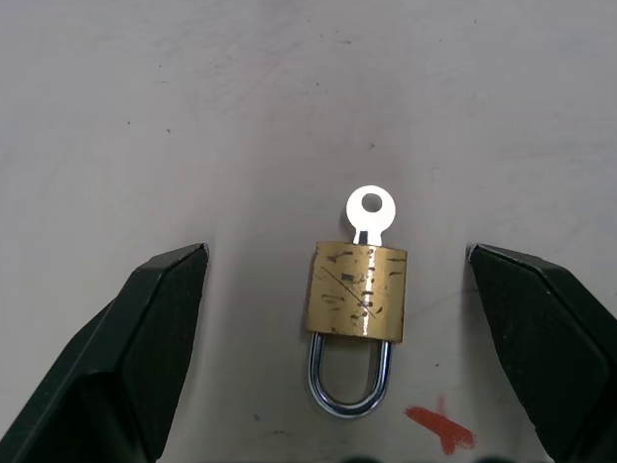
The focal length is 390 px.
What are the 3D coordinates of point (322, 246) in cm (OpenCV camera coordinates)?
(0.3, 0.4, 9.5)

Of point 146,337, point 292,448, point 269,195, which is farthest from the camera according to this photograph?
point 269,195

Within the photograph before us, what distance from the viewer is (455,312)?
0.093 meters

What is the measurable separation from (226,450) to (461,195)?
0.084 metres

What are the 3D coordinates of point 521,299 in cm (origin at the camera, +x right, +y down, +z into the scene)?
(4.4, 1.4, 8.0)

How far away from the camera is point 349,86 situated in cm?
11.6

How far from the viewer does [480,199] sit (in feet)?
0.334

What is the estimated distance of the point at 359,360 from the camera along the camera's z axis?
92mm

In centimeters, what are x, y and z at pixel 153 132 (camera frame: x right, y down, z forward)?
(-4.6, -3.0, 11.6)

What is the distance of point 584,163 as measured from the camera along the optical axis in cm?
10.3

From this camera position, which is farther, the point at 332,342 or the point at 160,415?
the point at 332,342

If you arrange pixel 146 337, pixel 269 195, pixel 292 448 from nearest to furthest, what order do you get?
pixel 146 337 → pixel 292 448 → pixel 269 195

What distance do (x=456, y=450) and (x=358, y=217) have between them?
5.7cm

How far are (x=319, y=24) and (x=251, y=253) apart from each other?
7.8 centimetres

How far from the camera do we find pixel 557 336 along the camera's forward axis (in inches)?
2.73

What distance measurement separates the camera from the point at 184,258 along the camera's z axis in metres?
0.087

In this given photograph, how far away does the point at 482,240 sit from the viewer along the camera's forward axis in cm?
9.8

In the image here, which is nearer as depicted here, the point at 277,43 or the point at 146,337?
the point at 146,337

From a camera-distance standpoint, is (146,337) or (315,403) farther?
(315,403)

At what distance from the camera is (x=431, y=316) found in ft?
0.306

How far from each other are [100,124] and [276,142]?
2.17 inches

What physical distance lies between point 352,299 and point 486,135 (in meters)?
0.060

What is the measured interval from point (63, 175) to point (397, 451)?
0.115 meters
